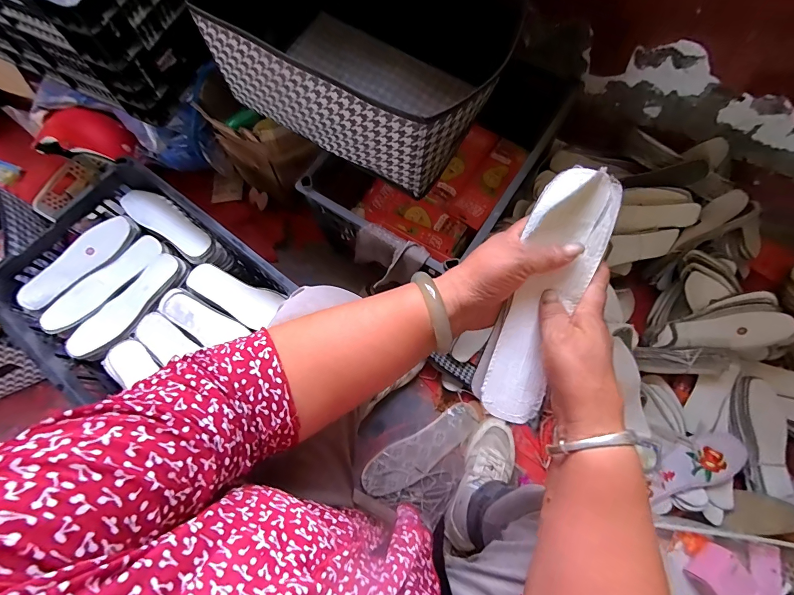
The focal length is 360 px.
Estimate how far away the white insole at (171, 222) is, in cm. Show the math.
Edge pixels: (127, 193), (208, 251)
True span ≈ 19.0 cm
Span in pixels = √((208 − 127)² + (251 − 193)²) = 100 px
Distance = focal length × true span / span in pixels = 360 × 19.0 / 100 = 68.4 cm
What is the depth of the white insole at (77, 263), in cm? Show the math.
Edge pixels: (18, 303), (132, 221)
True span ≈ 25.2 cm
Span in pixels = √((132 − 18)² + (303 − 221)²) = 140 px
Distance = focal length × true span / span in pixels = 360 × 25.2 / 140 = 64.8 cm
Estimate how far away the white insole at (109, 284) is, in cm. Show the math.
Edge pixels: (44, 331), (158, 240)
True span ≈ 26.3 cm
Span in pixels = √((158 − 44)² + (331 − 240)²) = 146 px
Distance = focal length × true span / span in pixels = 360 × 26.3 / 146 = 64.8 cm
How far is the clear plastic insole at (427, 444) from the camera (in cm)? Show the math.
Edge pixels: (362, 488), (478, 416)
True span ≈ 27.1 cm
Span in pixels = √((478 − 362)² + (488 − 416)²) = 137 px
Distance = focal length × true span / span in pixels = 360 × 27.1 / 137 = 71.2 cm
